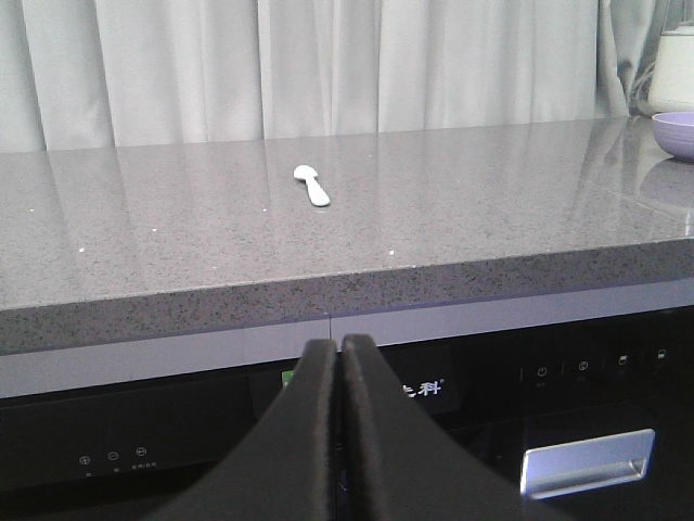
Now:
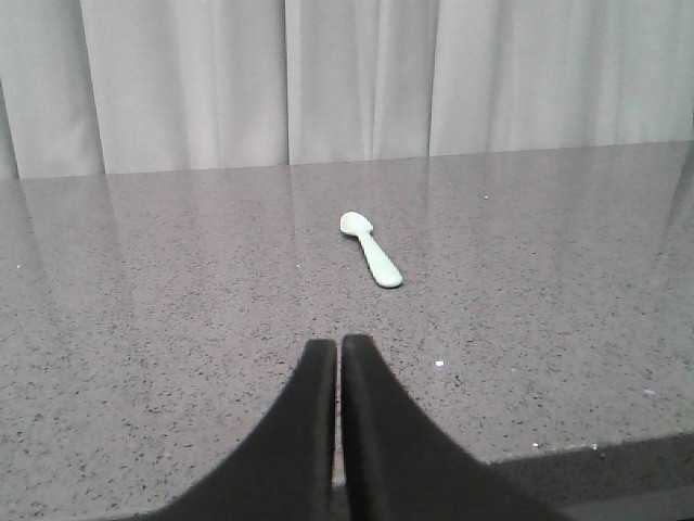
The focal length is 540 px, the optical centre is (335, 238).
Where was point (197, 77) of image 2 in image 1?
[189, 69]
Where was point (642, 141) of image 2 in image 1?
[553, 120]
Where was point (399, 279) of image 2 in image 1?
[328, 201]
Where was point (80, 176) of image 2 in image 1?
[95, 148]
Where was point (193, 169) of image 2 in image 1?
[186, 143]
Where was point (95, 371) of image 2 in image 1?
[127, 247]
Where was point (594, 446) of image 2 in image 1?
[416, 269]
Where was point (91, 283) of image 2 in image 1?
[116, 209]
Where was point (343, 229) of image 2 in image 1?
[295, 176]
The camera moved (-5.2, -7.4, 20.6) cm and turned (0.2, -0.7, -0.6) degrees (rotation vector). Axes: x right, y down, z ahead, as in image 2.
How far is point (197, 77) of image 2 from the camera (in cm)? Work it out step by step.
Match in image 1: (189, 69)
Lens distortion: small
Corrected for the turn = (189, 69) rotated by (-0.2, 0.7, 0.6) degrees = (198, 70)
Disparity in y = 70 - 77 = -7 px, too small to triangulate
Depth: about 79.3 cm
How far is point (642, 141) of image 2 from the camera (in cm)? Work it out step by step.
Match in image 1: (553, 120)
Lens distortion: small
Corrected for the turn = (553, 120) rotated by (-0.2, 0.7, 0.6) degrees = (562, 124)
Disparity in x = 562 - 642 = -80 px
Pixels from centre = 562 - 335 = 227 px
Depth = (focal length * move right - pixels from centre * move ahead) / disparity = (540 * (-5.2) - 227 * 20.6) / (-80) = (-2808 - 4676.2) / (-80) = -7484.2 / (-80) = 93.6 cm
